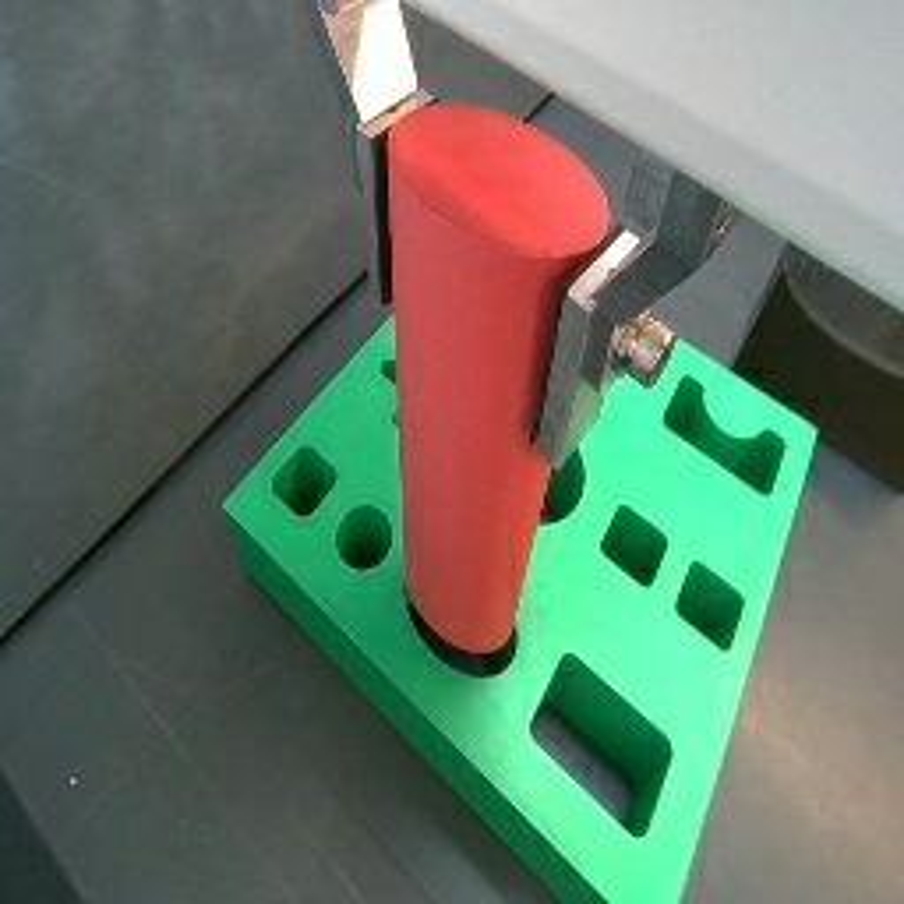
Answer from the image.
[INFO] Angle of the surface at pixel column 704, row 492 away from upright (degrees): 90 degrees
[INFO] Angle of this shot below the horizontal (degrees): 52 degrees
